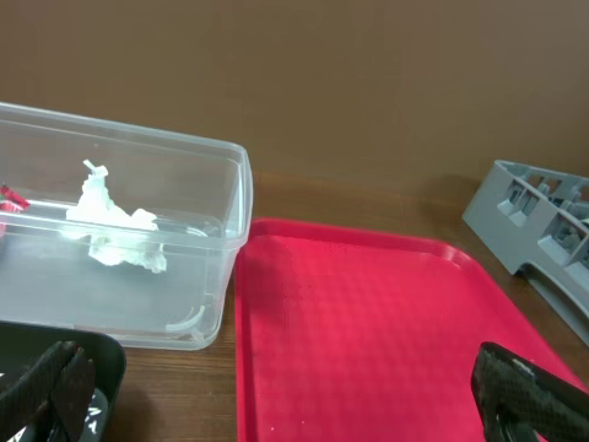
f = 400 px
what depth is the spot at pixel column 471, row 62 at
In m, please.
Its depth is about 0.571 m.
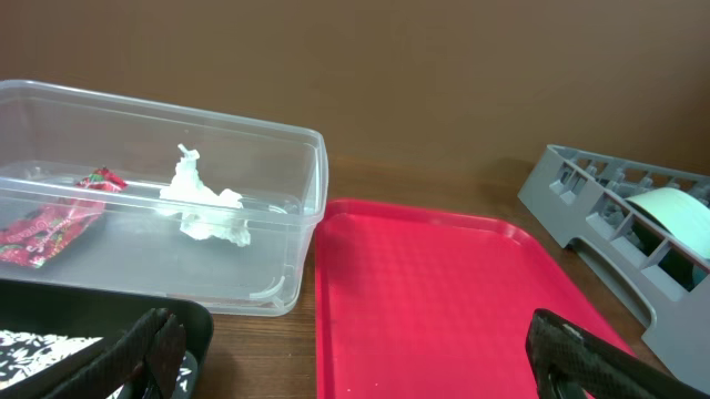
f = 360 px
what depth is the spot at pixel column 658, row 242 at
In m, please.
Its depth is about 0.394 m.
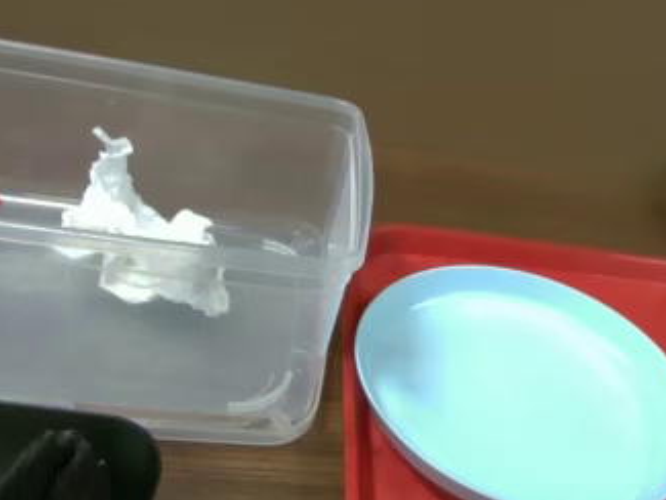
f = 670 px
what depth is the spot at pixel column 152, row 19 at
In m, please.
Its depth is about 0.559 m.
